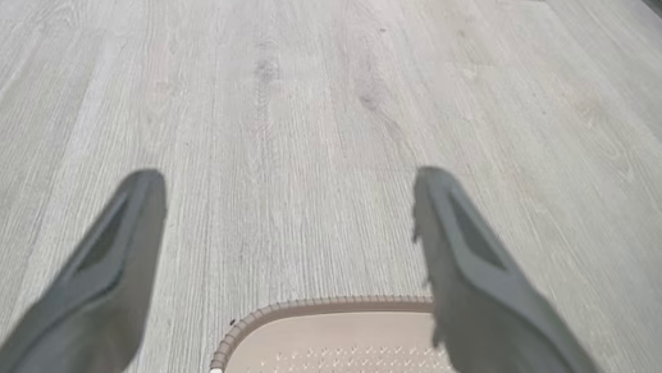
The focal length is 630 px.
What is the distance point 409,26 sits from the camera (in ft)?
3.997

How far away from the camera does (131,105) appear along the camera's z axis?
0.887 metres

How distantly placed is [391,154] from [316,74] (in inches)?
8.51

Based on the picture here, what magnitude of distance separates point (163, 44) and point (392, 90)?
0.392 m

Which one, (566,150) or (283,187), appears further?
(566,150)

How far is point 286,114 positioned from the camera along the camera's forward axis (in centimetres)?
93.7

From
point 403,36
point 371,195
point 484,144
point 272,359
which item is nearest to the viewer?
point 272,359

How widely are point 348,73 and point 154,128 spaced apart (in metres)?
0.353

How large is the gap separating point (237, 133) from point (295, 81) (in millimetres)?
170

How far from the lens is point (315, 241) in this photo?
762mm

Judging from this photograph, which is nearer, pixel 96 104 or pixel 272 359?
pixel 272 359

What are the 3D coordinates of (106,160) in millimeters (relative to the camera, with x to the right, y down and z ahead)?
(-292, -34, 800)

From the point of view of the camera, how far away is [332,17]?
3.930ft

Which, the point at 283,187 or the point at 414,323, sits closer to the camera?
the point at 414,323

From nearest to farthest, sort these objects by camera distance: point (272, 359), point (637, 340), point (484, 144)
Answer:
1. point (272, 359)
2. point (637, 340)
3. point (484, 144)

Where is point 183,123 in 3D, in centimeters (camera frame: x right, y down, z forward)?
(-21.3, -9.1, 88.2)

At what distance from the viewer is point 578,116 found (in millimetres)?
1072

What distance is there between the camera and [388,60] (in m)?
1.105

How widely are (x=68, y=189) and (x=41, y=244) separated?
0.292ft

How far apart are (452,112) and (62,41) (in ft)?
2.117

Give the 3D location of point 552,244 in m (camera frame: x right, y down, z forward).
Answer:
(0.284, 0.072, 0.831)

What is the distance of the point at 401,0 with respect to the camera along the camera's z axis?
4.278 ft

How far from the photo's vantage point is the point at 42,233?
699mm
